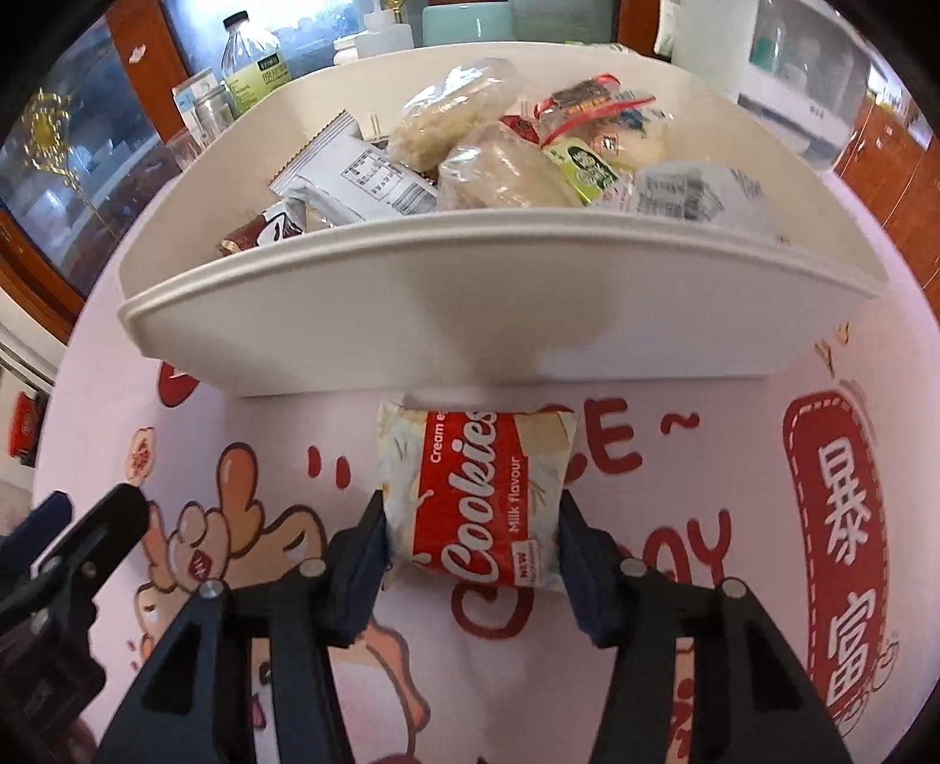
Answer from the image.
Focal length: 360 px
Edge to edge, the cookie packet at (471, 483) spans 6 cm.
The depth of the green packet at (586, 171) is 17 cm.
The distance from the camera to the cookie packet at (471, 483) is 11 cm.
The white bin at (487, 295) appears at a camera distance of 9 cm.
